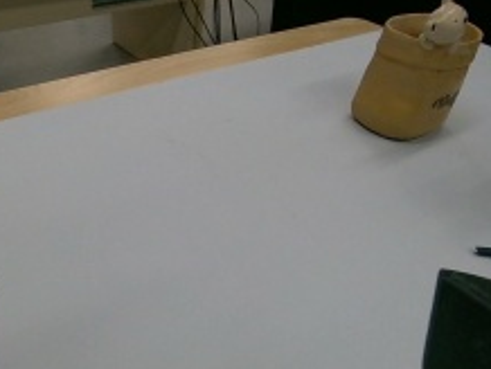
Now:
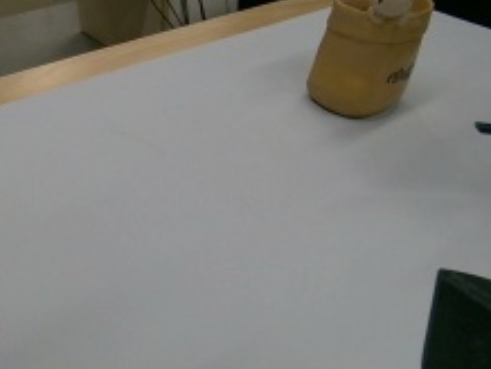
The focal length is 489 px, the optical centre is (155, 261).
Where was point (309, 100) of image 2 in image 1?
[353, 120]
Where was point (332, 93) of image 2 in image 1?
[376, 115]
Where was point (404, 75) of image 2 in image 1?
[449, 101]
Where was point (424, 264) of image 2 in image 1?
hidden
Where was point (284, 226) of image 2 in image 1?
[330, 238]
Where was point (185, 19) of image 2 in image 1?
[217, 36]
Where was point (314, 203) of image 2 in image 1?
[358, 219]
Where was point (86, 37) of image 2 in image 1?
[118, 48]
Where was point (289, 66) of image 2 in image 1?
[332, 86]
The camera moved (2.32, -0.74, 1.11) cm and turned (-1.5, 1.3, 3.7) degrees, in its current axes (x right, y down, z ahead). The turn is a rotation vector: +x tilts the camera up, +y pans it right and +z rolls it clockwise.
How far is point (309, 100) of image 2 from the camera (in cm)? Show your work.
In image 1: (353, 120)
Lens distortion: small
Corrected for the turn = (353, 120) rotated by (1.5, -1.3, -3.7) degrees = (332, 95)
Shift in x = 332 - 309 = 23 px
Pixels from centre = 332 - 155 = 177 px
Depth = (focal length * move right - pixels from centre * move ahead) / shift = (489 * 2.32 - 177 * 1.11) / 23 = (1134.48 - 196.47) / 23 = 938.01 / 23 = 40.8 cm
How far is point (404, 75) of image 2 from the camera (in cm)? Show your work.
In image 1: (449, 101)
Lens distortion: small
Corrected for the turn = (449, 101) rotated by (1.5, -1.3, -3.7) degrees = (426, 71)
Shift in x = 426 - 404 = 22 px
Pixels from centre = 426 - 155 = 271 px
Depth = (focal length * move right - pixels from centre * move ahead) / shift = (489 * 2.32 - 271 * 1.11) / 22 = (1134.48 - 300.81) / 22 = 833.67 / 22 = 37.9 cm
